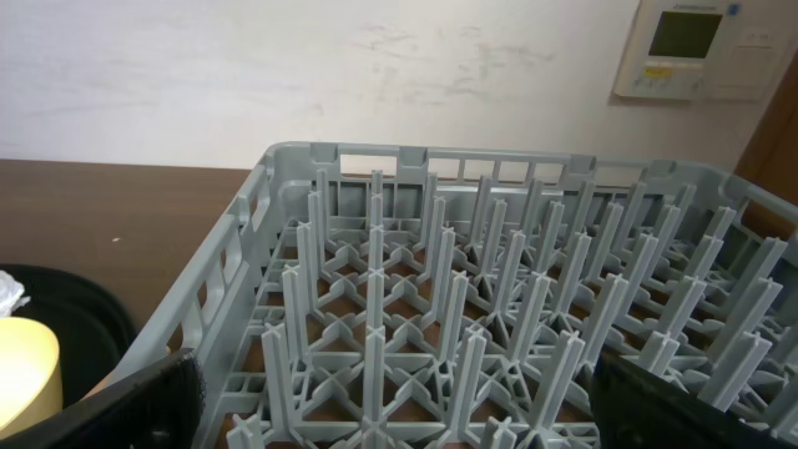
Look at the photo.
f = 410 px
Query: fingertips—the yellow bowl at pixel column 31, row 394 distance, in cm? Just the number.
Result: 23.7
